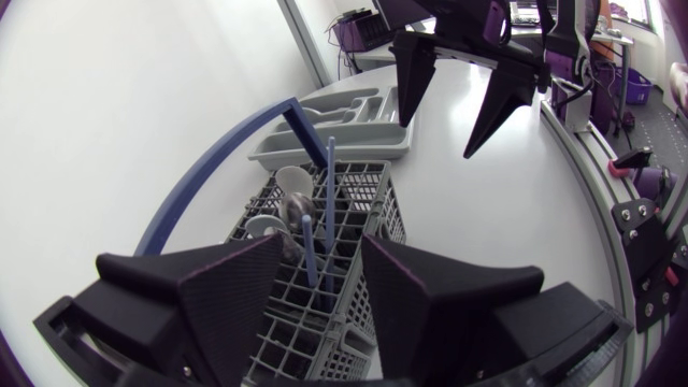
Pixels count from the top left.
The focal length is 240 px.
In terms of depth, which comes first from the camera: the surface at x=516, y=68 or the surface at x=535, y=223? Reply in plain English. The closer one is the surface at x=516, y=68.
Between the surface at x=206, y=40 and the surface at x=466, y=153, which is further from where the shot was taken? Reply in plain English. Looks like the surface at x=206, y=40.
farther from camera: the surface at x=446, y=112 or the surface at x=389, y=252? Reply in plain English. Probably the surface at x=446, y=112.
